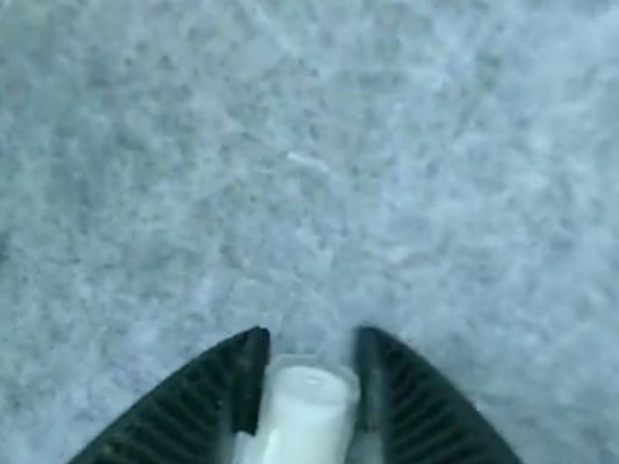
camera-to-grey carpet located at (316, 98) distance	11.1 cm
the spot at pixel (174, 92) depth estimate	12.0 cm
the spot at pixel (450, 382) distance from viewpoint	10.8 cm
depth at the spot at pixel (460, 387)	11.6 cm
the spot at pixel (151, 458) vs the spot at pixel (12, 125) closest	the spot at pixel (151, 458)
range to the spot at pixel (473, 326)	11.3 cm
the spot at pixel (547, 461) depth	11.5 cm
range the grey carpet located at (316, 98) to the spot at pixel (473, 326)	4.8 cm
